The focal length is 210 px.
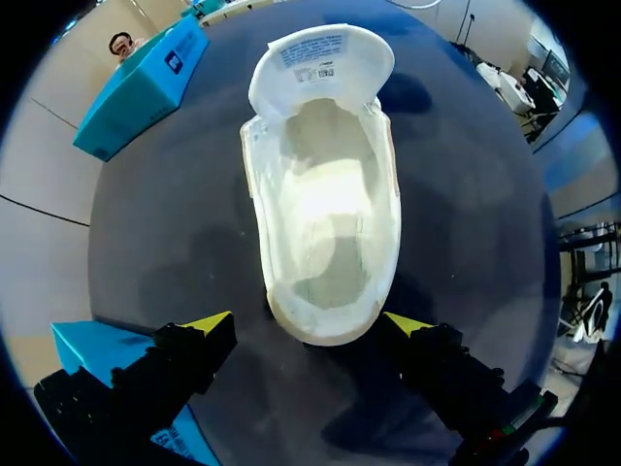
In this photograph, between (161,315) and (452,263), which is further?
(161,315)

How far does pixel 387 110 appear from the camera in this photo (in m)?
0.216

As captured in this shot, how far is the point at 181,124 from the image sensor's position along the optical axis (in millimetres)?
269

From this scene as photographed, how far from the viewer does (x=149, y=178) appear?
0.260 m

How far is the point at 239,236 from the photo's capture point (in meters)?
0.215

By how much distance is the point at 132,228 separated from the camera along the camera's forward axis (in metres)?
0.250

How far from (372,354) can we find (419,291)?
7.9 centimetres

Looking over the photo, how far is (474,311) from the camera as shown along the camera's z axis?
6.42 inches

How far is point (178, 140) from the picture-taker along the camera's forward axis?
0.263 meters

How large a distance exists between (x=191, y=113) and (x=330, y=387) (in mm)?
456

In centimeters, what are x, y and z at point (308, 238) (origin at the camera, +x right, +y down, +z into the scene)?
(0.0, 0.0, 19.2)

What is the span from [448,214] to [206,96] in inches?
16.59

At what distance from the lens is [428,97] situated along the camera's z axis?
212 millimetres

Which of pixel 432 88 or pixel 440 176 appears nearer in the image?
pixel 440 176

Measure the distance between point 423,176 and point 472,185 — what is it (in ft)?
0.235

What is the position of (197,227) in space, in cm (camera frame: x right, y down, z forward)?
(-13.6, -1.3, 22.6)

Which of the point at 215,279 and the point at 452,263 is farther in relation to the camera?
the point at 215,279

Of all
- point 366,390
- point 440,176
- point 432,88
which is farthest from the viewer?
point 432,88

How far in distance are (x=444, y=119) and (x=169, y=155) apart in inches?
16.61

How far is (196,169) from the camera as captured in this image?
24.2 centimetres

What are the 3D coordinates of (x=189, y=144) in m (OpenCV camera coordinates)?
(-0.184, -0.145, 0.255)

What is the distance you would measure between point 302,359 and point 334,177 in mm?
186

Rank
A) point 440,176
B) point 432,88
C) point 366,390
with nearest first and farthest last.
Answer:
point 366,390 → point 440,176 → point 432,88
